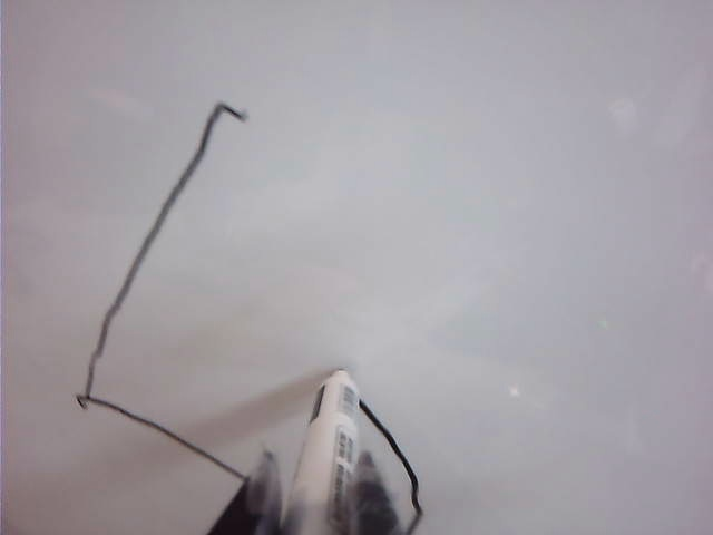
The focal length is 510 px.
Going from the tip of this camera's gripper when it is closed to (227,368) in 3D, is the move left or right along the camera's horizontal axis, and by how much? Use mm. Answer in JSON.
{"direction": "left", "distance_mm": 51}

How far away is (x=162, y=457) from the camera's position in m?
0.247

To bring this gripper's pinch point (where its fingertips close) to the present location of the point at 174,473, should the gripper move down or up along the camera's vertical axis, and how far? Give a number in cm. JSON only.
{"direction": "down", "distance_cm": 6.4}

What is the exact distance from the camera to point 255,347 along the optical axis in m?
0.220

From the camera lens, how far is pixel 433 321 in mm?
196

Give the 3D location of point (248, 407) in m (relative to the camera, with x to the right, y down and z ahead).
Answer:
(-0.051, 0.063, 0.228)

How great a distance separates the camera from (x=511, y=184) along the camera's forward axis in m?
0.183

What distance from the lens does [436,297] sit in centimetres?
19.4

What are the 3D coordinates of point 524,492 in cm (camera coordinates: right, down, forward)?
(6.2, 8.8, 19.7)

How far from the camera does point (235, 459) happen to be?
23.5 centimetres

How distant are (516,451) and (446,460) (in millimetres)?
28

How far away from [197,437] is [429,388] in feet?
0.378

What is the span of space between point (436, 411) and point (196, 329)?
0.361 ft

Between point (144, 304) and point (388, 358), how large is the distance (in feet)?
0.376

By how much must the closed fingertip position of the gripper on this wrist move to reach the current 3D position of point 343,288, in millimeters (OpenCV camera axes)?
(1, -28, 108)

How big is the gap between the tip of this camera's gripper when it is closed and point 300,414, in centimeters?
12.9

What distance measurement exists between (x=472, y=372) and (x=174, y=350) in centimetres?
13.3

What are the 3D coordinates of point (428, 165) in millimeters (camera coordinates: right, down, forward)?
(25, -38, 190)

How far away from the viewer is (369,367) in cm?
20.6

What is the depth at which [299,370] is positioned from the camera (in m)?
0.217

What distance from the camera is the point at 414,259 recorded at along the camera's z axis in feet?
0.640

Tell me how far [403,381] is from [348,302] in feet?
0.127
